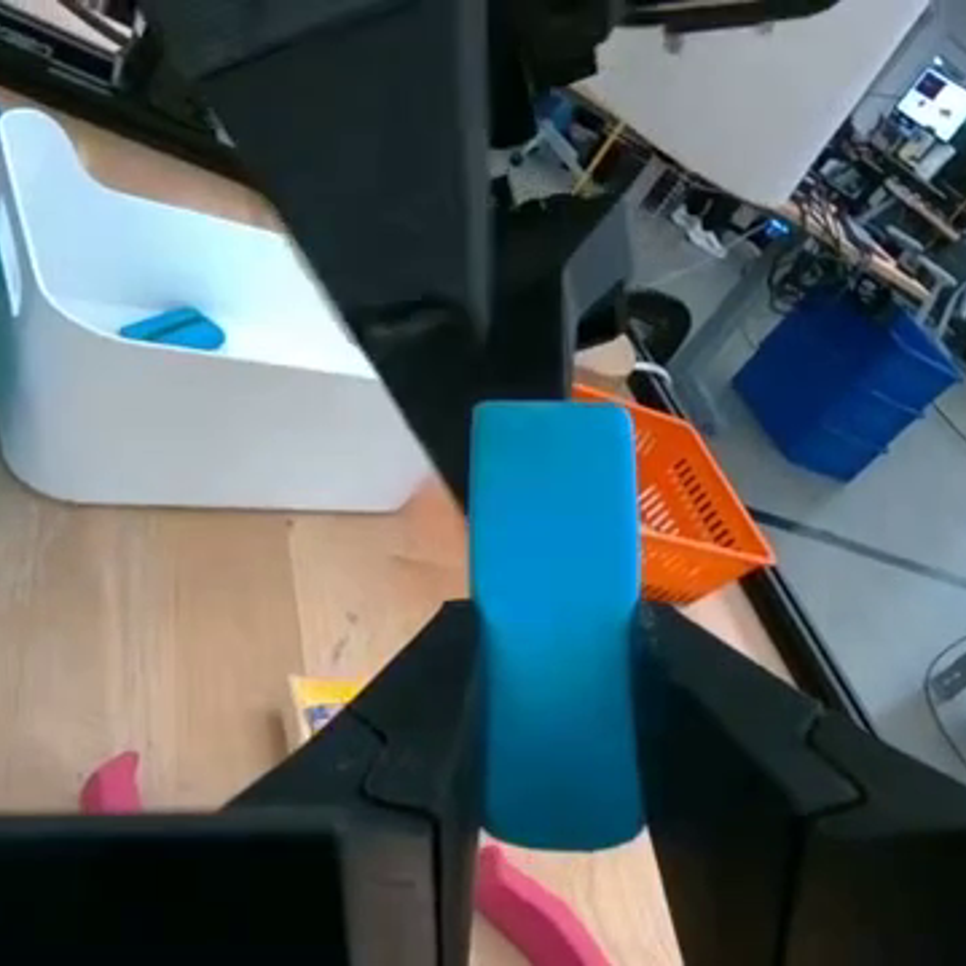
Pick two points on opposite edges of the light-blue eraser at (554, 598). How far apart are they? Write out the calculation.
Physical size ≈ 5.2 cm
Edge pixels: (551, 402), (559, 848)
Size in pixels = √((559 − 551)² + (848 − 402)²) = 446 px
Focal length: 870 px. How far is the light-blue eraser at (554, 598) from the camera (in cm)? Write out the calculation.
Distance from the camera = focal length × physical size / size in pixels = 870 × 5.2 / 446 = 10.1 cm
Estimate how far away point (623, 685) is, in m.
0.099
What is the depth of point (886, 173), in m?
4.835
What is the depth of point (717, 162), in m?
0.480
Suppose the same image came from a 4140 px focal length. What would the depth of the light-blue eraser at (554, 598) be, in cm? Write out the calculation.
Distance from the camera = focal length × physical size / size in pixels = 4140 × 5.2 / 446 = 48.3 cm
